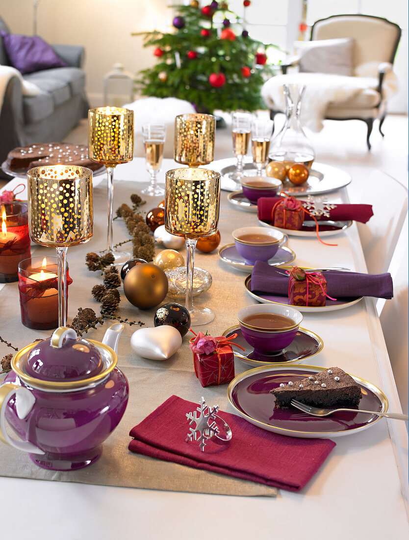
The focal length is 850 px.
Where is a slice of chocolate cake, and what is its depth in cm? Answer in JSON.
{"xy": [320, 390], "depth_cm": 108.6}
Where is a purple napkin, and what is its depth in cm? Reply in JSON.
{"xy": [333, 279], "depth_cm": 141.3}
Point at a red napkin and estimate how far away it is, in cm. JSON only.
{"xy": [234, 455], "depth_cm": 102.5}
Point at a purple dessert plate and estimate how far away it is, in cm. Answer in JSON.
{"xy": [292, 418], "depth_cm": 108.0}
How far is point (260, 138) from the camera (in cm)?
208.4
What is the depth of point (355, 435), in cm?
107.0
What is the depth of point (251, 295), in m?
1.42
